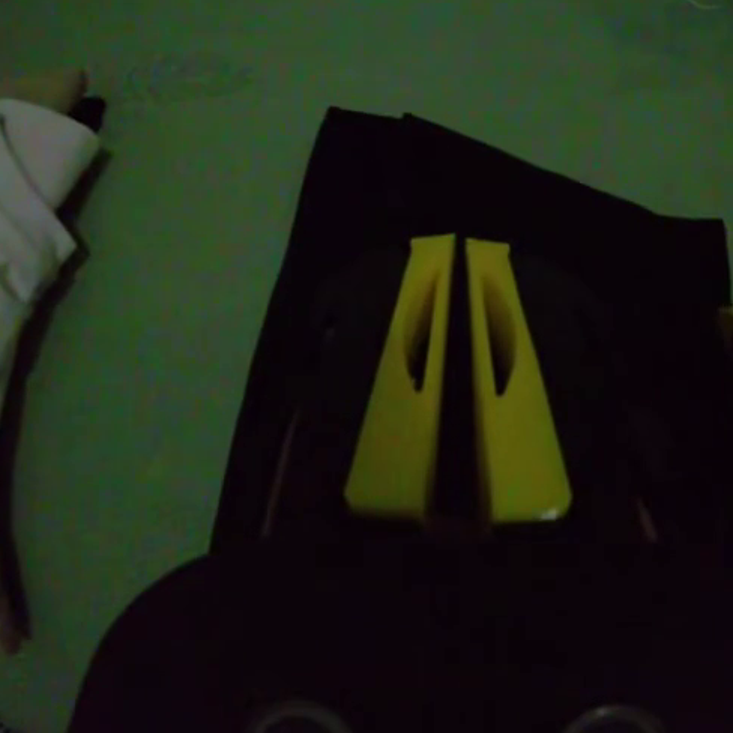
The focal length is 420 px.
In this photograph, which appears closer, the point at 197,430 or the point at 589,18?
the point at 197,430

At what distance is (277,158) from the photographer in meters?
0.235

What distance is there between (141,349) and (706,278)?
35.9cm

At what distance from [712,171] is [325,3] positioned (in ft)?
1.254

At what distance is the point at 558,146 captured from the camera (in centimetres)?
25.1

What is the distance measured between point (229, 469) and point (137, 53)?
30.1 centimetres

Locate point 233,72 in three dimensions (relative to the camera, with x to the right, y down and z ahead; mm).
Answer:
(-106, -196, 245)

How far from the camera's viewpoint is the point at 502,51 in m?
0.267

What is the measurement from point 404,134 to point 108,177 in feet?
0.624

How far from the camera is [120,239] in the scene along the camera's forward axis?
22.2cm

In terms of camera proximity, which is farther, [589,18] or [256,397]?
[589,18]

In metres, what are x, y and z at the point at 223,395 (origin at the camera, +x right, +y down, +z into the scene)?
(-0.073, 0.017, 0.215)

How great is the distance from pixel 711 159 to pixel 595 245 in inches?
8.00

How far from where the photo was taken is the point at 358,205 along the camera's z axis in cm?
22.4

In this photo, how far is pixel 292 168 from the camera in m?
0.235

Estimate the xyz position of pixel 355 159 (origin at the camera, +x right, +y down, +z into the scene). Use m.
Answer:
(-0.010, -0.118, 0.226)

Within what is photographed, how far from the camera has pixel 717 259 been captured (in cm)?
22.3

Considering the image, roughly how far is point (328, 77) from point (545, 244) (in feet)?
0.625

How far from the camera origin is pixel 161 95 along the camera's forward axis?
0.782 ft

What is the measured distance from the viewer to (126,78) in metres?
0.240
